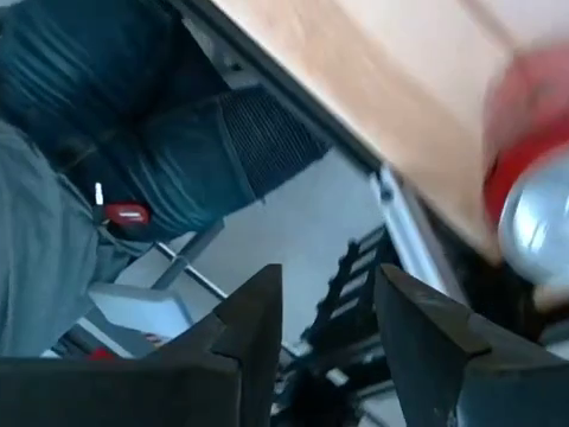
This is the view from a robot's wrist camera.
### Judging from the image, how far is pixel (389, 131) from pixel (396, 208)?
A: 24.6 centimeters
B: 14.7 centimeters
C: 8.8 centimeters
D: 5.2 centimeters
D: 5.2 centimeters

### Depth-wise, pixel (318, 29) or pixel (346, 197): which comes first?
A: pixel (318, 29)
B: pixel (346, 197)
A: pixel (318, 29)

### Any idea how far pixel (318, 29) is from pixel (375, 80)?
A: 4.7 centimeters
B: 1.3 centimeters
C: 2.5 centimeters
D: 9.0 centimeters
A: 4.7 centimeters

